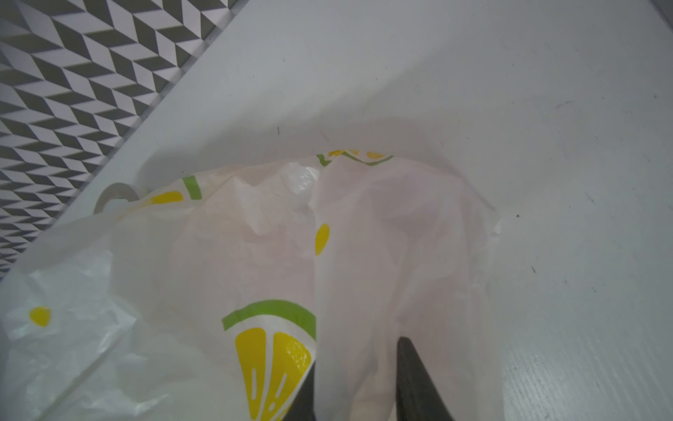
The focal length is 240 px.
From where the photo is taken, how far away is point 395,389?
7.3 centimetres

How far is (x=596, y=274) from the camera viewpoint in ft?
0.471

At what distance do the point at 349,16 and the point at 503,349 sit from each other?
278mm

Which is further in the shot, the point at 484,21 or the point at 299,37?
the point at 299,37

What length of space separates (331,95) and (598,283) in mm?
231

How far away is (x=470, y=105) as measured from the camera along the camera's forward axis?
17.1cm

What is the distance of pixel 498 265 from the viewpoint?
0.162 metres

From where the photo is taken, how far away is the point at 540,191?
15.5cm

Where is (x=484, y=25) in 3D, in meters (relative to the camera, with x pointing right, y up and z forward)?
(0.095, 0.129, 0.169)

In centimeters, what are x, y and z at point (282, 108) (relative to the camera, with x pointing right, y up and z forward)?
(-6.9, 10.1, 23.3)

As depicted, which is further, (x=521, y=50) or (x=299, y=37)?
(x=299, y=37)

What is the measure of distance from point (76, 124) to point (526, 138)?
499mm

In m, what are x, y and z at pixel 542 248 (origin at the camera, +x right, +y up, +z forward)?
(0.124, -0.019, 0.154)

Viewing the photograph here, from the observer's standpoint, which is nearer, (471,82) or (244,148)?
(471,82)

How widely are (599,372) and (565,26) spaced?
0.206 metres

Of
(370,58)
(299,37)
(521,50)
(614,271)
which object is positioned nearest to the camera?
(614,271)

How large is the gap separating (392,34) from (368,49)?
0.022 m

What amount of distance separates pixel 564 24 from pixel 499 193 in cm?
11.0

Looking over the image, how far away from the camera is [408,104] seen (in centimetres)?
18.7

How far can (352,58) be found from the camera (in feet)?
0.679

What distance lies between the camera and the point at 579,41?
149mm

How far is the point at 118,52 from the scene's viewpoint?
0.845 feet

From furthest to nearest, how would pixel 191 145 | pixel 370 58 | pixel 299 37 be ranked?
pixel 191 145 → pixel 299 37 → pixel 370 58
